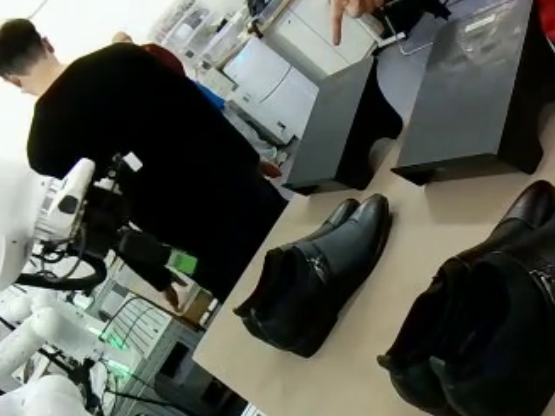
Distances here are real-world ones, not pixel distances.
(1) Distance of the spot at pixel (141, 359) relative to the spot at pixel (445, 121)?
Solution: 1606 mm
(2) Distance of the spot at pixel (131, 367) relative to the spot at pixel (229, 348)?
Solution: 1123 mm
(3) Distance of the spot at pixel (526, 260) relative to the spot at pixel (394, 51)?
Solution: 3689 mm
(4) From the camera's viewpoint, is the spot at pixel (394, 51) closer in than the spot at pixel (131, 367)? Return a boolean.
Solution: False
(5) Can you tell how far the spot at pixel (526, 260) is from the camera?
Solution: 477 mm.
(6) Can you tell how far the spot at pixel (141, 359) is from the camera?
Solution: Looks like 2080 mm.
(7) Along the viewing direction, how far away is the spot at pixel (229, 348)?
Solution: 1091 mm, roughly.
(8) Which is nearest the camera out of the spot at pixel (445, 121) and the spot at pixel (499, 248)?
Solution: The spot at pixel (499, 248) is in front.
